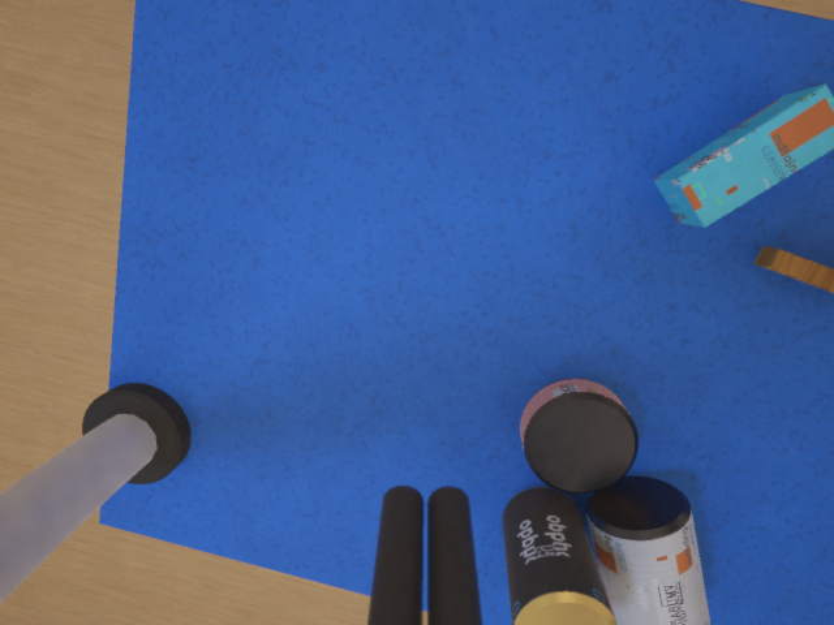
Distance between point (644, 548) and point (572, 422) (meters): 0.096
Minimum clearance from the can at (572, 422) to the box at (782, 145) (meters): 0.133
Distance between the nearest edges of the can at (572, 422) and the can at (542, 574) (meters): 0.015
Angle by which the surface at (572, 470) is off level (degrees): 0
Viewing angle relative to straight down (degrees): 15
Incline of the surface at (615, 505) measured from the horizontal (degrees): 90
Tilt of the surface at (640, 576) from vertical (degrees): 70
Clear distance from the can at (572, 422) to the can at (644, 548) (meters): 0.009
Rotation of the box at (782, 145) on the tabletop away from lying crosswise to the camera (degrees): 35
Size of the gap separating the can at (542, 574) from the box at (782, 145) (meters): 0.233
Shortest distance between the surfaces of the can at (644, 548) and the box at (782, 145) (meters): 0.198
